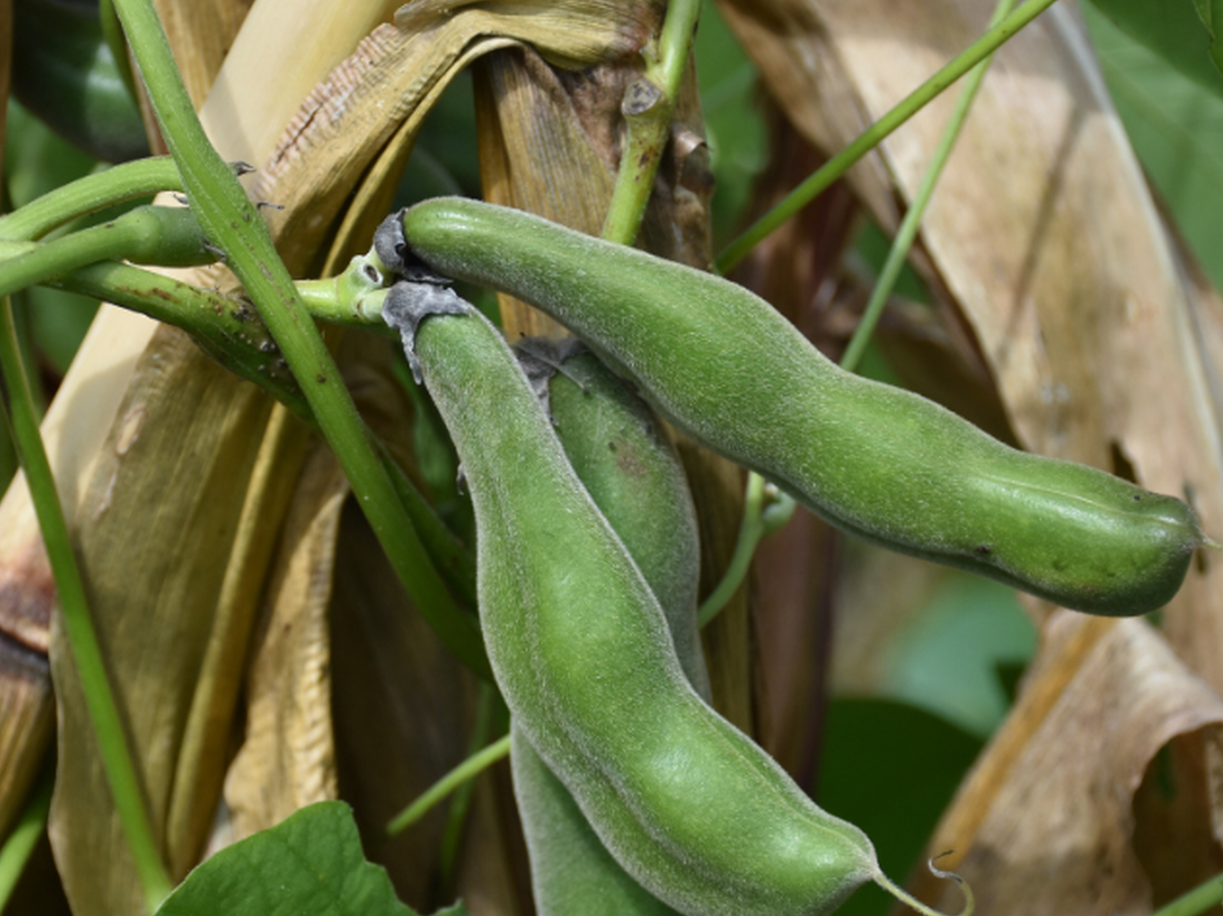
Q: The green bean pod at (824, 414) — depth?
A: 194 millimetres
Q: What distance separates the spot at pixel (679, 366) from the green bean pod at (824, 414)?
A: 17 millimetres
Q: How far are the spot at pixel (899, 433) and the spot at pixel (646, 39) from each other?
A: 66 millimetres
Q: What's the camera's distance to the spot at pixel (203, 719)?
A: 251 millimetres
Q: Tell me the distance between the camera and the spot at pixel (679, 366).
A: 195 millimetres
